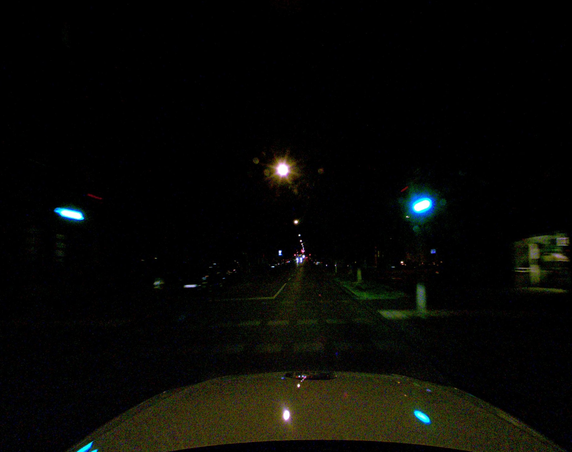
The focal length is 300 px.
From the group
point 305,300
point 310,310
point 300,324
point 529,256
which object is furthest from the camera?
point 529,256

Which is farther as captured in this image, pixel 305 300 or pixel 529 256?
pixel 529 256

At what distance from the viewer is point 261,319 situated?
7.53m

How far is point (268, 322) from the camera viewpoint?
7.20 meters

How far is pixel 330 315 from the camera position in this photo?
25.6 feet

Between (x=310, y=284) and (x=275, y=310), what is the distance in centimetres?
940

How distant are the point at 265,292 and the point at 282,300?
302 cm

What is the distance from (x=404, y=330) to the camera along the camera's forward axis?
5796mm

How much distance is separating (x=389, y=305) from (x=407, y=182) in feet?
12.1

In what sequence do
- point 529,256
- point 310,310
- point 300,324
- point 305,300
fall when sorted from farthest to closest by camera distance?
point 529,256, point 305,300, point 310,310, point 300,324

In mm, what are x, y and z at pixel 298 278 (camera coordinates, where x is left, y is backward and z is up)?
(-1040, -24480, -4247)

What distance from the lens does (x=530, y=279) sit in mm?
12843

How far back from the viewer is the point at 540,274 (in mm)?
13608

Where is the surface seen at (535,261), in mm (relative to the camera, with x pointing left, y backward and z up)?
(-11382, -12978, -1574)

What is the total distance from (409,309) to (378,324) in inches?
75.6

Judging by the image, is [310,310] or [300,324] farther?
[310,310]

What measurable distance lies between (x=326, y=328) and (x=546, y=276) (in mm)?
11940

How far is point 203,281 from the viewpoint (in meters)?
14.6

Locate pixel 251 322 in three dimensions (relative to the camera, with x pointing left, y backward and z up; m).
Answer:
(0.85, -7.25, -2.32)

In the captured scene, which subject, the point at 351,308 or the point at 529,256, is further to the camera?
the point at 529,256

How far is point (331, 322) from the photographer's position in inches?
268

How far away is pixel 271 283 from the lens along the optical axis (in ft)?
64.6

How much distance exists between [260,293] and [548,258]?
14.1 meters
